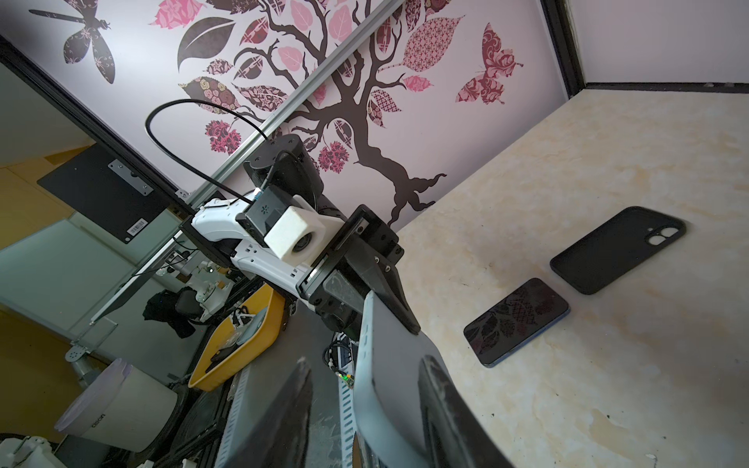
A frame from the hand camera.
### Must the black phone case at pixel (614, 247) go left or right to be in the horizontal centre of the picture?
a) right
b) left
b

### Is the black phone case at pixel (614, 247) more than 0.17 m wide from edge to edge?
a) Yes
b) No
b

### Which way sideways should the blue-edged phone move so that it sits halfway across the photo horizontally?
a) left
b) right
a

